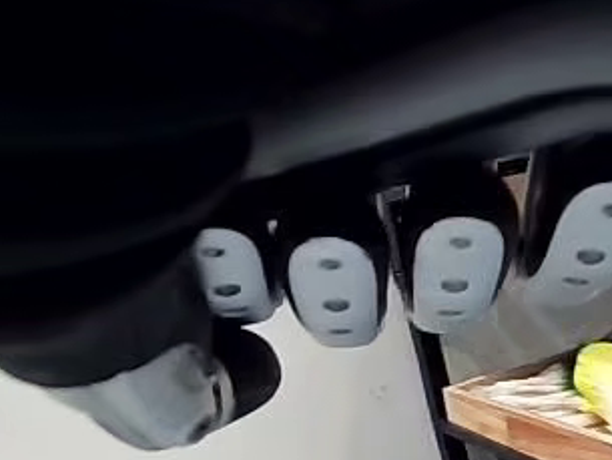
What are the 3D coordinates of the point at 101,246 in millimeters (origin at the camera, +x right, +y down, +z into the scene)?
(-22, 2, 70)

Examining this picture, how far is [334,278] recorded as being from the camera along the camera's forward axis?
9.2 centimetres

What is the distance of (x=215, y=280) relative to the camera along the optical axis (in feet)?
0.303

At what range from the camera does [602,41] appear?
0.219 feet

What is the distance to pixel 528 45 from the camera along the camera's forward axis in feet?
0.224

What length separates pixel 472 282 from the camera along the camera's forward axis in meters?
0.093

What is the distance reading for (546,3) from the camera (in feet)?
0.215

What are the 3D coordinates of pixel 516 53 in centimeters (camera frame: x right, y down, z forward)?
(2.3, -1.9, 6.9)

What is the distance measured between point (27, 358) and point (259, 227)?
35 mm

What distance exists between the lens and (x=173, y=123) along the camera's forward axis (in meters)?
0.066

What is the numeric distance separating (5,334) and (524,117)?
2.62 inches

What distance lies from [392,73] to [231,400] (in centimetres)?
6.1

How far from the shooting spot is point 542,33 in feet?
0.220

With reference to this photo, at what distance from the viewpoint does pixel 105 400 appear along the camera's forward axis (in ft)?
0.285

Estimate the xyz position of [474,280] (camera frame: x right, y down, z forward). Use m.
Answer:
(0.026, 0.008, 0.092)

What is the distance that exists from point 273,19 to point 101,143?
0.068ft

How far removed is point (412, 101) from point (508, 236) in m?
0.025

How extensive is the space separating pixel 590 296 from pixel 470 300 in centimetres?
2.0
